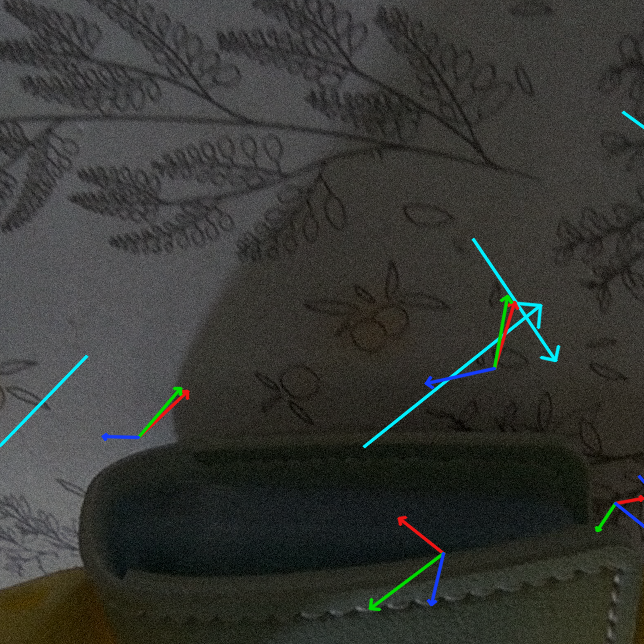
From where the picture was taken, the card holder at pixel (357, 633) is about 7.2 centimetres away.
